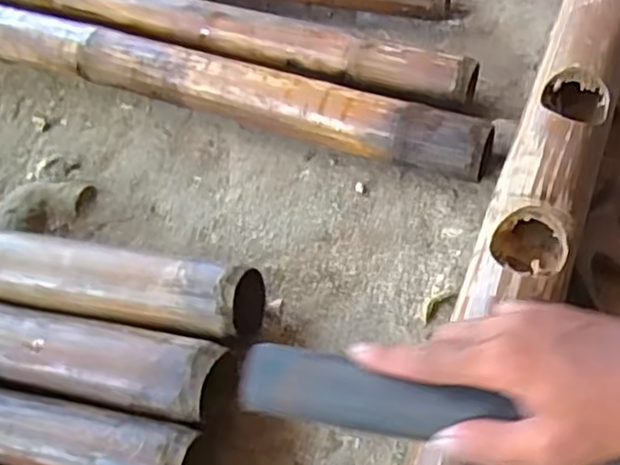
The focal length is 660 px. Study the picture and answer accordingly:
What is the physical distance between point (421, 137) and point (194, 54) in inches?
9.86

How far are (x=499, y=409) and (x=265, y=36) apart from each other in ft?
1.644

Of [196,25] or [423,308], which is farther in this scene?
[196,25]

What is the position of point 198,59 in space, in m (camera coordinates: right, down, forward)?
(-0.108, -0.171, 0.683)

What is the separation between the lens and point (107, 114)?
749 mm

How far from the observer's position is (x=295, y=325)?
0.552 m

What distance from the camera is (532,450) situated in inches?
11.77

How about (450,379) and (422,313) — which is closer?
(450,379)

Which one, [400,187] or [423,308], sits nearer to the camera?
[423,308]

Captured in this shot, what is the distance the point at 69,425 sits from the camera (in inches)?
18.51

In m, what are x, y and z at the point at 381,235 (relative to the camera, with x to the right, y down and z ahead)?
(0.066, 0.003, 0.601)

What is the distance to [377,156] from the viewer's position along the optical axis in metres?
0.622

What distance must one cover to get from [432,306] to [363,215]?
119 millimetres

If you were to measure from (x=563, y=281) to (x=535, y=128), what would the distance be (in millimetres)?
142

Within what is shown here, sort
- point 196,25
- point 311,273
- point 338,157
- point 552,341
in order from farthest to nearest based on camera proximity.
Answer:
point 196,25, point 338,157, point 311,273, point 552,341

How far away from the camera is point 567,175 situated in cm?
50.2

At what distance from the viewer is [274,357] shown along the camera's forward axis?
36.8 centimetres

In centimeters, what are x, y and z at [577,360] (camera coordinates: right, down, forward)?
(12.7, 6.1, 29.9)

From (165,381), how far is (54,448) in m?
0.085

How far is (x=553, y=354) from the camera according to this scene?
0.303 metres

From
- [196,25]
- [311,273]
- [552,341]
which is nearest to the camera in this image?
[552,341]

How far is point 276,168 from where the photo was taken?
665mm

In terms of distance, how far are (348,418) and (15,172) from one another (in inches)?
20.06
